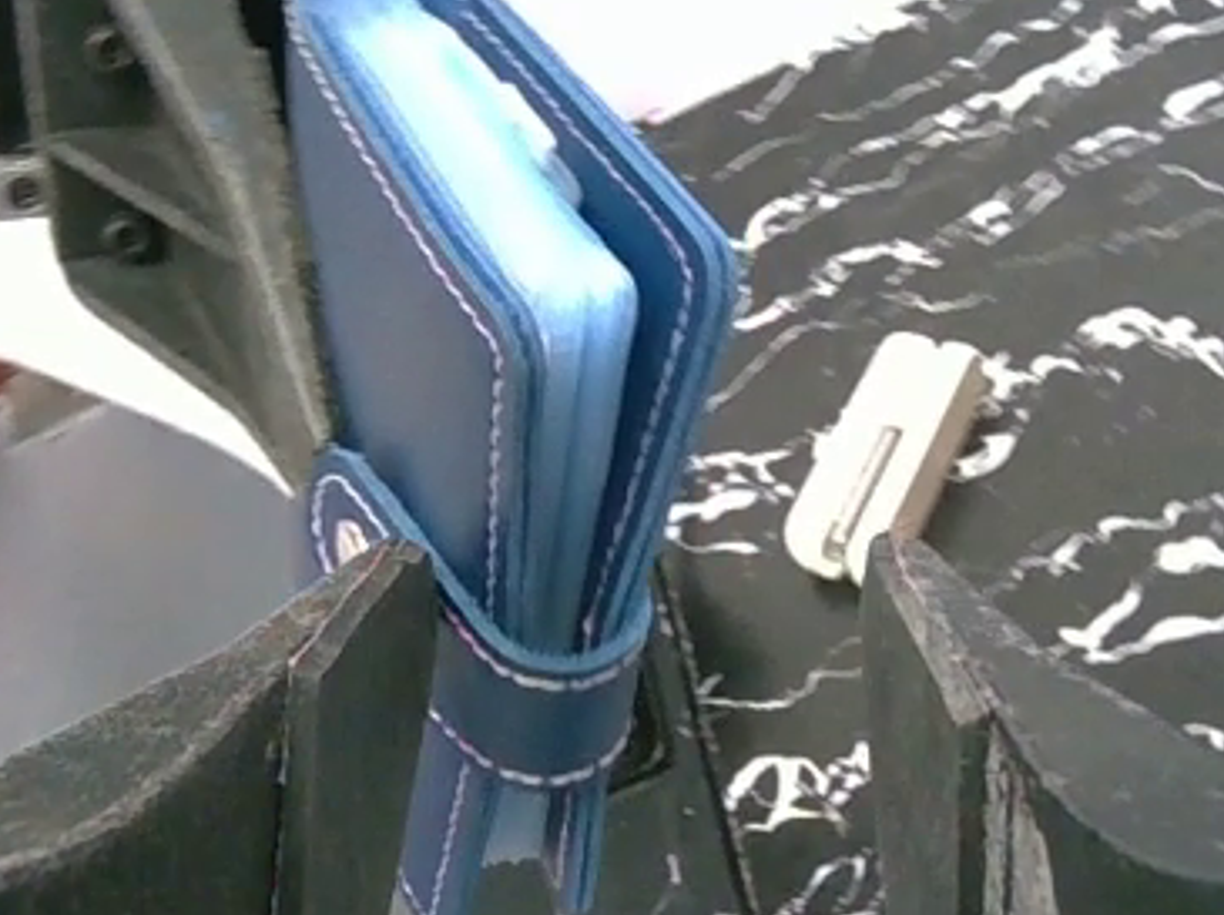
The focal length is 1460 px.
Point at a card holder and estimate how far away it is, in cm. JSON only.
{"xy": [461, 353], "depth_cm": 13.2}
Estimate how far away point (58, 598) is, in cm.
72.6
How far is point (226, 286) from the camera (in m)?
0.191
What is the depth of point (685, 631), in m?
0.573
